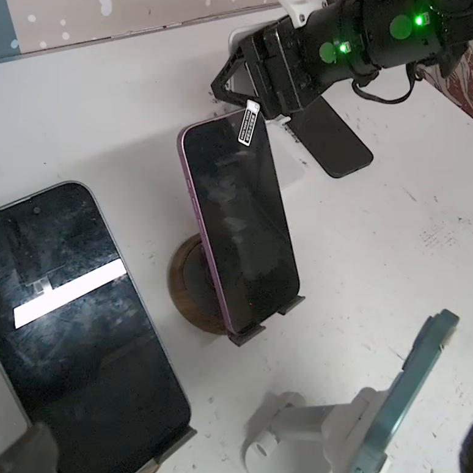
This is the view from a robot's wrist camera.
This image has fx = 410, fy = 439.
Q: Tell me the actual length of the purple-edged phone at (227,156).
[A] 2.7 inches [B] 5.6 inches
A: B
Q: Of the large dark phone at (35,263) and the white stand at (304,431), which sits deeper in the scene?
[A] the large dark phone [B] the white stand
A: B
Q: Longest visible extent of the large dark phone at (35,263)?
[A] 11.9 inches [B] 2.7 inches [C] 5.7 inches [D] 1.3 inches
A: C
Q: At what distance from the camera does the purple-edged phone at (227,156) appear?
[A] 47.2 inches [B] 22.9 inches [C] 97.3 inches [D] 11.1 inches
A: D
